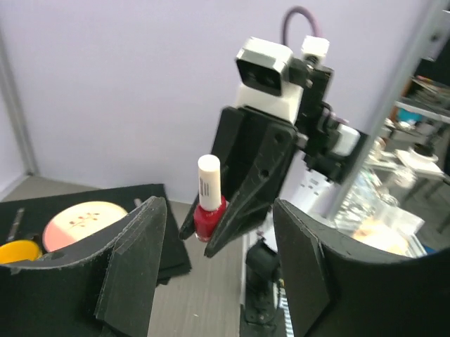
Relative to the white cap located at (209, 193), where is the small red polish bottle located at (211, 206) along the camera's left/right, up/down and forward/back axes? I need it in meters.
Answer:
0.001 m to the right, then 0.011 m down, then 0.010 m forward
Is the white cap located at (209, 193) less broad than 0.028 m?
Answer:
yes
